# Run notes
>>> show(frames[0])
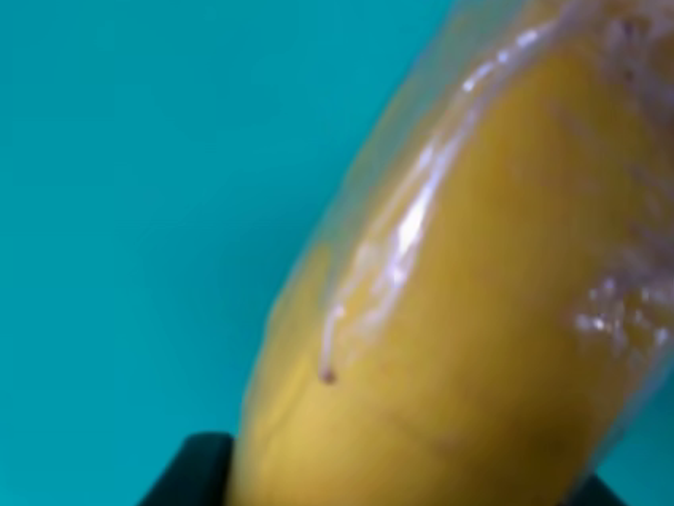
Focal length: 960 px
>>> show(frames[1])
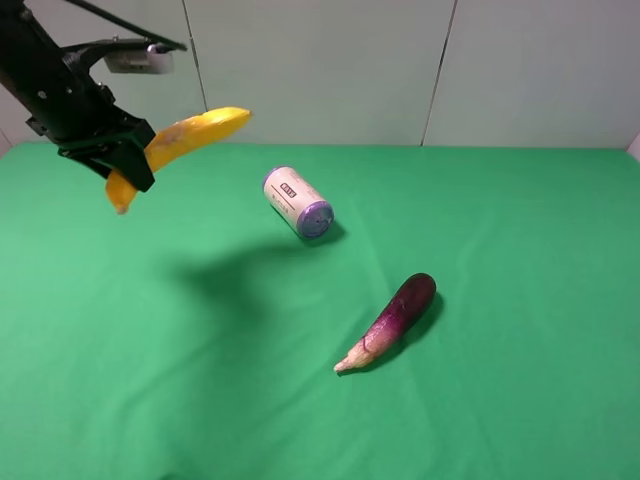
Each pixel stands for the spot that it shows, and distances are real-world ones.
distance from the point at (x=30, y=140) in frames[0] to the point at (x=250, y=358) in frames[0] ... 9 centimeters.
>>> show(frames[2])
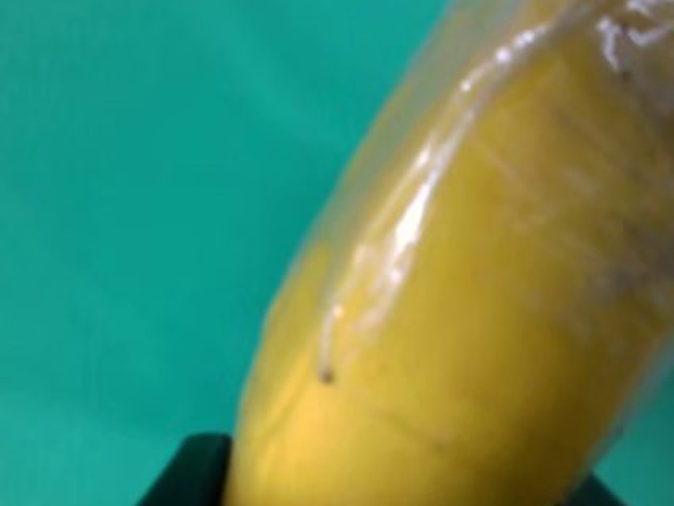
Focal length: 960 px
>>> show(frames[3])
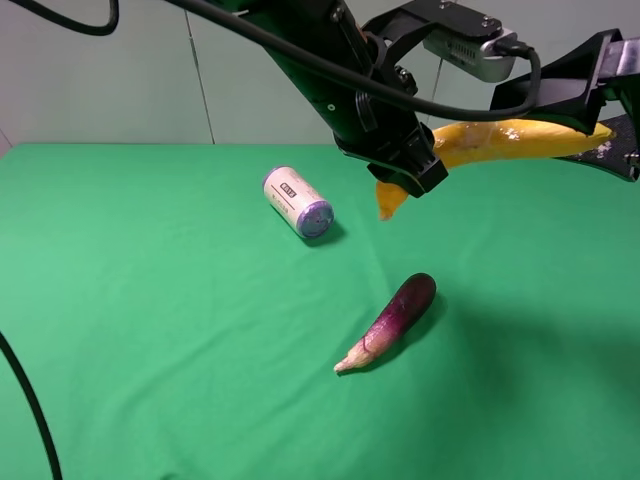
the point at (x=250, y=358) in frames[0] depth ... 29 centimeters.
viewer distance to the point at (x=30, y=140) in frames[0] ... 26 centimeters.
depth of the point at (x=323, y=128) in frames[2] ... 34 centimeters.
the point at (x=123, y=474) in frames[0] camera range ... 28 centimeters.
